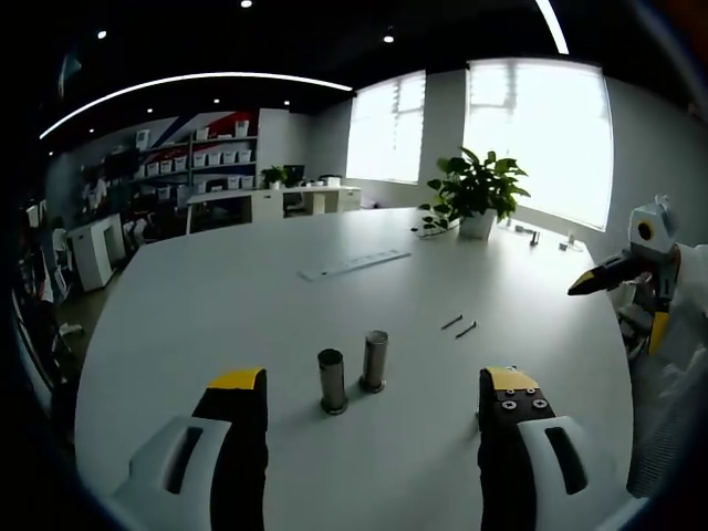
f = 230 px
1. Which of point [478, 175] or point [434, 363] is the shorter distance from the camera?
Point [434, 363].
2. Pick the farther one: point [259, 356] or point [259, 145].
Point [259, 145].
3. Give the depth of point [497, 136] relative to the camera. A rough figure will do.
2019 mm.
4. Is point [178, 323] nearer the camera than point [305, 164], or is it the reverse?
Point [178, 323].
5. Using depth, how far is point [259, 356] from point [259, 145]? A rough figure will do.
5509 mm.
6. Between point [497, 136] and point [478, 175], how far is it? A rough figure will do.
1956 mm.
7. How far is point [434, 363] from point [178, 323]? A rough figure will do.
359 mm.
